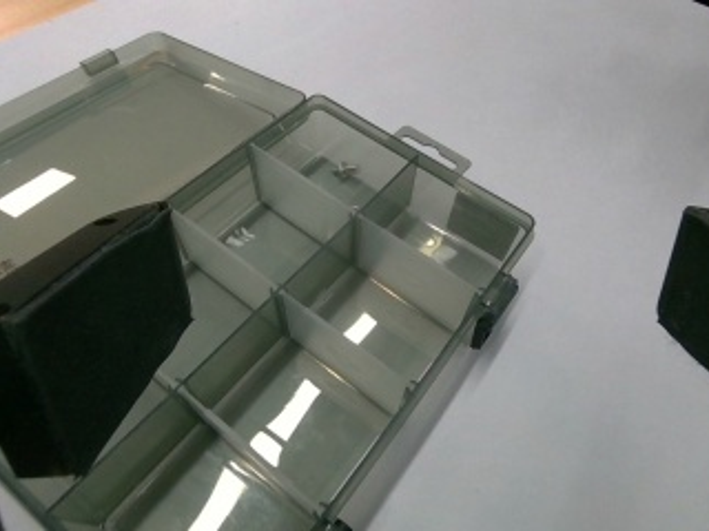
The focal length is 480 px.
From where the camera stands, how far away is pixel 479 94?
320 millimetres

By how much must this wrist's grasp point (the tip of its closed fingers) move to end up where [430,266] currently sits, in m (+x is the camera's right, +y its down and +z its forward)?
(0.018, 0.005, 0.091)

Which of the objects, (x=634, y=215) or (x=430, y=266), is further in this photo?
(x=634, y=215)

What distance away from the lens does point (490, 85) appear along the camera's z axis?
0.33 metres

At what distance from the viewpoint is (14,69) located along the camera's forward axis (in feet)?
1.01

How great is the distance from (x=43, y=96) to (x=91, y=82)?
1.06 inches

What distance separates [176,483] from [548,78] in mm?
334

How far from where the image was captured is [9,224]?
245mm

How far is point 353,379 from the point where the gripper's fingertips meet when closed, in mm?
110

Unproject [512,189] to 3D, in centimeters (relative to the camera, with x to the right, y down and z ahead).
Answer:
(9.3, -4.5, 27.4)

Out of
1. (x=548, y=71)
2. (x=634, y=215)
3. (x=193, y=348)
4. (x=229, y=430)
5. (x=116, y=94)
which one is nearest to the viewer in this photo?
(x=229, y=430)

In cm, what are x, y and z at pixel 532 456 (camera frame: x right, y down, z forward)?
(7.5, 8.0, 19.4)

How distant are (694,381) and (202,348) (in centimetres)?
22.8

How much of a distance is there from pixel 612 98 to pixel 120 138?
32.0 centimetres

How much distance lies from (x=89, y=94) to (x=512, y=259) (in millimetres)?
263

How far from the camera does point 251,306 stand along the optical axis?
22.5 cm

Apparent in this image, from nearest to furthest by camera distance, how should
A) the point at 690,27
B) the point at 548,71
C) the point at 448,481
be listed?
the point at 448,481
the point at 548,71
the point at 690,27

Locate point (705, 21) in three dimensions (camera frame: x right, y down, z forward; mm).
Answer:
(307, -215, 392)

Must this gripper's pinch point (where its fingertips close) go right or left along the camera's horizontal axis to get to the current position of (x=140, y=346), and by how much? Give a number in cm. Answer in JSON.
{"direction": "left", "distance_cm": 4.7}

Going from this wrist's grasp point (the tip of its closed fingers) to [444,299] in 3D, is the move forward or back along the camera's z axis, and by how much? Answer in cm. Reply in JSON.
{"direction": "forward", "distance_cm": 10.1}

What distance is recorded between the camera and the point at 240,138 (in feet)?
0.93

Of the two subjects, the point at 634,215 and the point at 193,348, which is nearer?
the point at 193,348

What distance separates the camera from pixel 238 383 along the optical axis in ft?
0.68

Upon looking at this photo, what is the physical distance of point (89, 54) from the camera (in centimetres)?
32.1

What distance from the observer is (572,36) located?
367mm

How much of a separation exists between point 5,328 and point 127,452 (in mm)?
129
